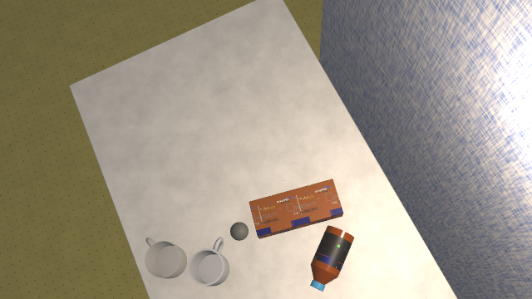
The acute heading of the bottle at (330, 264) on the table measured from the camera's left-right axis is 65°.
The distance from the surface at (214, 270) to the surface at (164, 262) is 12 centimetres.
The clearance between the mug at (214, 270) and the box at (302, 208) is 7 centimetres.
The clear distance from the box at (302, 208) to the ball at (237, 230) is 2 centimetres.
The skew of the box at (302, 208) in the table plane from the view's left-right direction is 15°.
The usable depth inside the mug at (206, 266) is 8 centimetres.
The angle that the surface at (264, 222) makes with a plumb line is 90°.
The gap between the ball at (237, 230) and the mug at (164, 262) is 11 centimetres.
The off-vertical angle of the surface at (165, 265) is 90°.
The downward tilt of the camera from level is 72°.
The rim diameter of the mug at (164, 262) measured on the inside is 8 centimetres.
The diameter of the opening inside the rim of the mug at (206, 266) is 7 centimetres.
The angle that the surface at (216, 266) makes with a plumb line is 90°.
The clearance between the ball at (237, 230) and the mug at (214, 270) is 2 centimetres.
